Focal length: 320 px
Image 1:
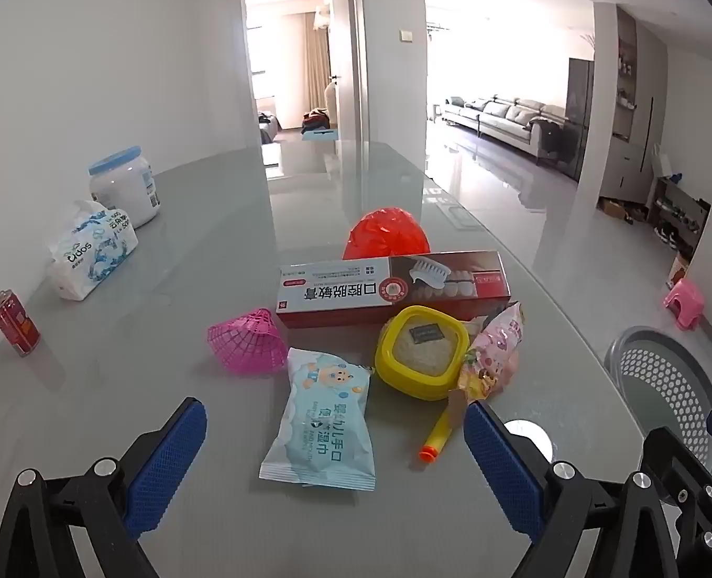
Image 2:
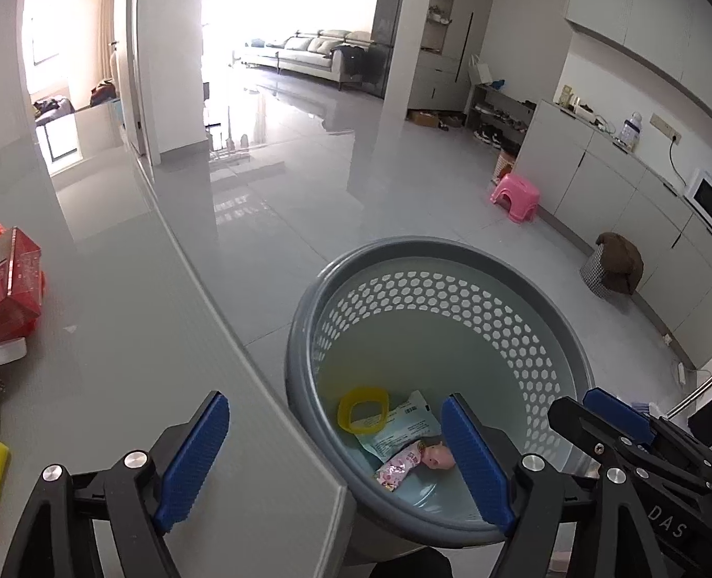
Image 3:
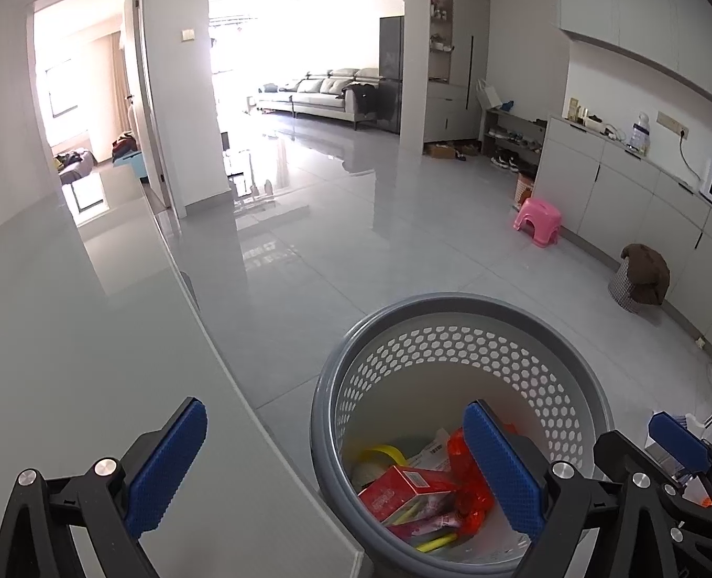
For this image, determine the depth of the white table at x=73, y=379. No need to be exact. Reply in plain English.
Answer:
19 cm or so.
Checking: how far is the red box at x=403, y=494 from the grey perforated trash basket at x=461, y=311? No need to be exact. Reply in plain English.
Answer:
About 18 cm, straight-line.
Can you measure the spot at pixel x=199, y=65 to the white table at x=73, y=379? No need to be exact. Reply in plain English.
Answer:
I get 217 cm.
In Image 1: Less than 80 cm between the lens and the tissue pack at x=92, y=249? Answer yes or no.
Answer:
Yes.
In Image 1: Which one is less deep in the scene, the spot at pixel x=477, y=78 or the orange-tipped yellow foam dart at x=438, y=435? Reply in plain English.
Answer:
The closer one is the orange-tipped yellow foam dart at x=438, y=435.
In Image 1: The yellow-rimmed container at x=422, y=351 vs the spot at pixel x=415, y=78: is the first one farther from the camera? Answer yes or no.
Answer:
No.
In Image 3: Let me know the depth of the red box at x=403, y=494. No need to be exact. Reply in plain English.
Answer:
Somewhere near 23 cm.
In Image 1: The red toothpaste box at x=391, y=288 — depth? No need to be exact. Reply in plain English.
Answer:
About 28 cm from the camera.
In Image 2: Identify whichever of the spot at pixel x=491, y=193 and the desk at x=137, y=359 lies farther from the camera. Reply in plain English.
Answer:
The spot at pixel x=491, y=193 is more distant.
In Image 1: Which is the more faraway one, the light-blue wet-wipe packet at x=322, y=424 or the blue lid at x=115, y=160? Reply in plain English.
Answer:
The blue lid, I'd say.
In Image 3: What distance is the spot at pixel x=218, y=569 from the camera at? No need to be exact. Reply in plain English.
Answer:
Around 11 cm.
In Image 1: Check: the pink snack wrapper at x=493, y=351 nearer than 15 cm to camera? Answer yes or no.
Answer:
No.
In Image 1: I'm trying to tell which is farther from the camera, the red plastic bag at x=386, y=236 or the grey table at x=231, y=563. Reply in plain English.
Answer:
It would be the red plastic bag.
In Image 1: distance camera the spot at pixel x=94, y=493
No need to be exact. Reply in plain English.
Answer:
Somewhere near 4 cm.
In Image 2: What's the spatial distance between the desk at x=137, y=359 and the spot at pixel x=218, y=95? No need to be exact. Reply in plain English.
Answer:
It comes to 422 cm.
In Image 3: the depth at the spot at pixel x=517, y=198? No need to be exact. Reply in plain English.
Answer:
The spot at pixel x=517, y=198 sits about 233 cm away.
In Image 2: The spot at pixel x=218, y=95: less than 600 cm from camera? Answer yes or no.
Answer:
Yes.
